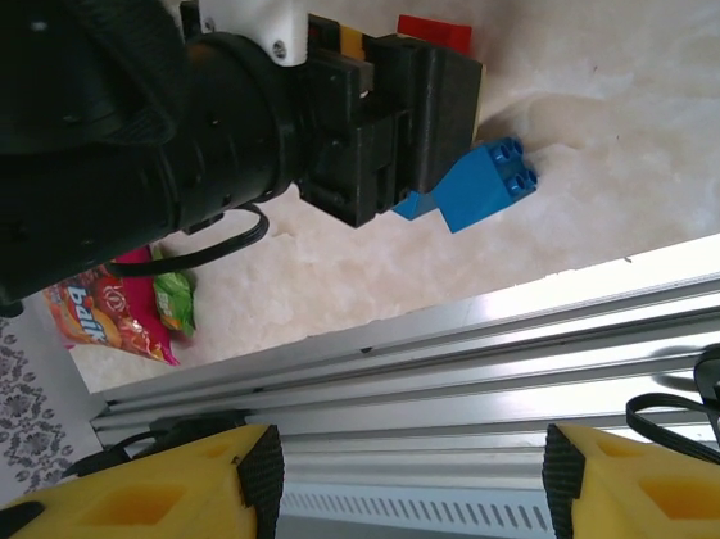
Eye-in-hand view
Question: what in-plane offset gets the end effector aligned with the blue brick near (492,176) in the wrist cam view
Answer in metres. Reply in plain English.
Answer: I'd say 0.04 meters to the right and 0.00 meters up.

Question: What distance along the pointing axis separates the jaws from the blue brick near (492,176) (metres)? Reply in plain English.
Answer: Estimated 0.16 meters.

